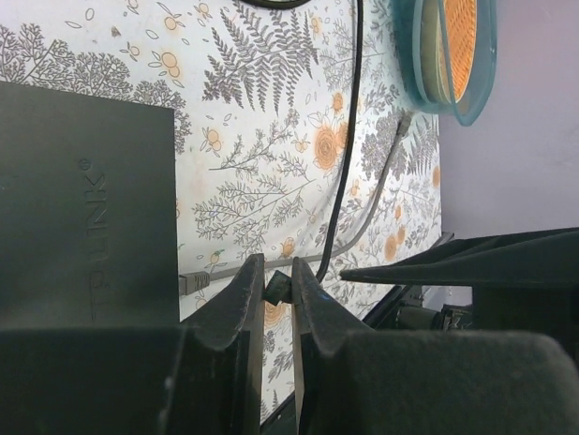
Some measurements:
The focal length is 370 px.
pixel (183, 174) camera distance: 10.2 in
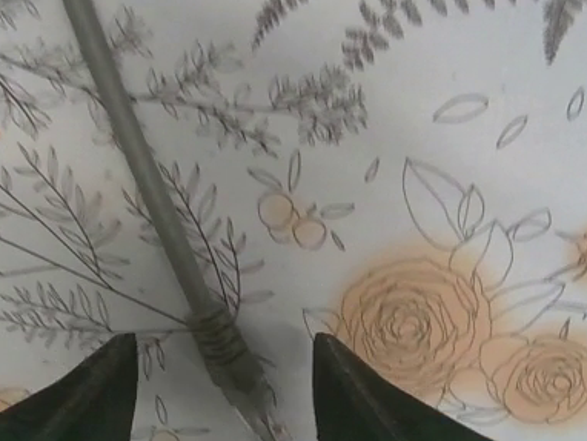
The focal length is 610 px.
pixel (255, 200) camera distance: 6.0 in
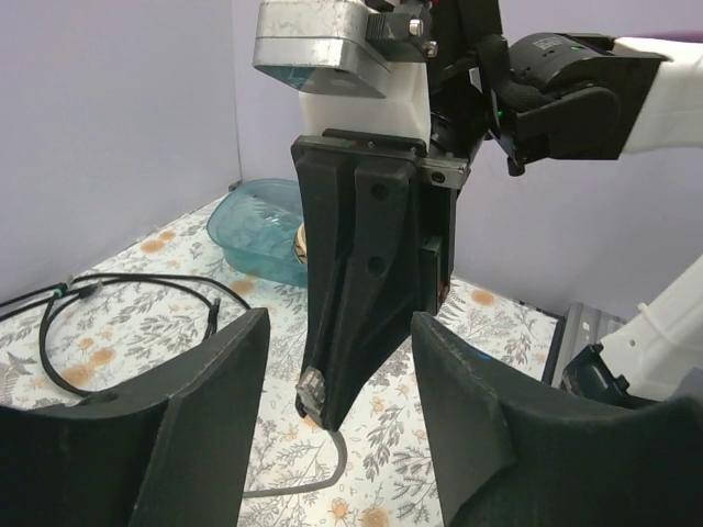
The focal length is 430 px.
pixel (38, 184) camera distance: 24.4 in
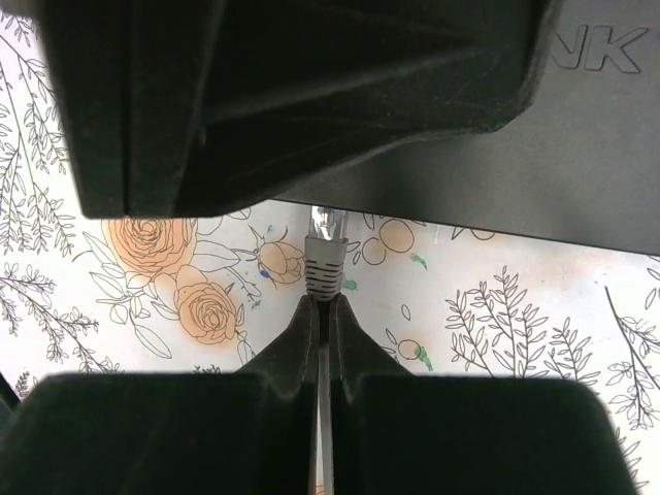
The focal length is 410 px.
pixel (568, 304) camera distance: 5.4 in
